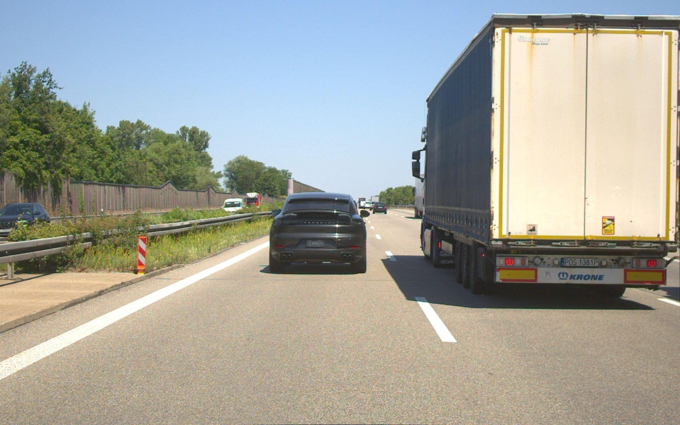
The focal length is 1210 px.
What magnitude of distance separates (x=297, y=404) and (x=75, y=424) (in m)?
1.67

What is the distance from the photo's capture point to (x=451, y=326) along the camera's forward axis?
14.4 meters

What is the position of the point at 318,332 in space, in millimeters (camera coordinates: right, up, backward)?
(-213, -1379, -13579)

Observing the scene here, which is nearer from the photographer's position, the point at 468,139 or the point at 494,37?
the point at 494,37

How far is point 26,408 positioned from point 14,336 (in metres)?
4.37

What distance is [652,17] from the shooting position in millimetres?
15206

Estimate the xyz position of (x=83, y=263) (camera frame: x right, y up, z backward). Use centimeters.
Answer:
(-472, -103, -2256)

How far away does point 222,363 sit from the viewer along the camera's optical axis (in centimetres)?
1094

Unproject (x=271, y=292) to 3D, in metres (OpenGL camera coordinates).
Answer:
(-1.05, -1.33, -19.30)

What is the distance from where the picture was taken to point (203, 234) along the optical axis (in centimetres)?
3737

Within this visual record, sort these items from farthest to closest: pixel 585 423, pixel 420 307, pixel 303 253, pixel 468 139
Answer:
pixel 303 253, pixel 468 139, pixel 420 307, pixel 585 423

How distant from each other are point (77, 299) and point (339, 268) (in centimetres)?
1042

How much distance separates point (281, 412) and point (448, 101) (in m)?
18.4

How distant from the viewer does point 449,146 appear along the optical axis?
26022mm

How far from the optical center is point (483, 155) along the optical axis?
19038 millimetres

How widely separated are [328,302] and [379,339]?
4.53 meters

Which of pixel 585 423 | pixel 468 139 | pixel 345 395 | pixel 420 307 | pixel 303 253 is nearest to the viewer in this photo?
pixel 585 423

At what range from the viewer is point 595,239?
15.3 m

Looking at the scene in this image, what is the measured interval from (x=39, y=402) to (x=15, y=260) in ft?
31.6

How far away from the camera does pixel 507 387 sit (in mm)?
9751

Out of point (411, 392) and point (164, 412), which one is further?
point (411, 392)

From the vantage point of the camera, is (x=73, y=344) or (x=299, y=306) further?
(x=299, y=306)

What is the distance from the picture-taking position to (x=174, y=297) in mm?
18057
